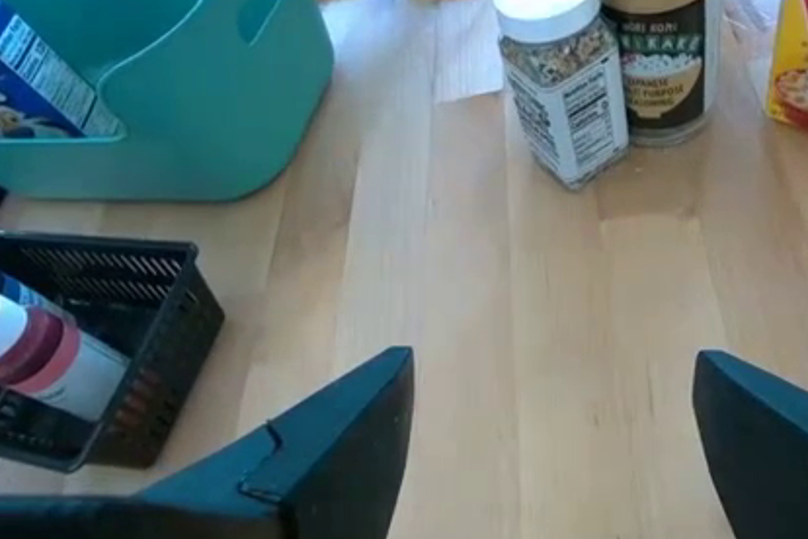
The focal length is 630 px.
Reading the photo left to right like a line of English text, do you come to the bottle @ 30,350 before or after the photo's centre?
before
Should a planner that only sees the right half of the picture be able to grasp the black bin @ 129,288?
no
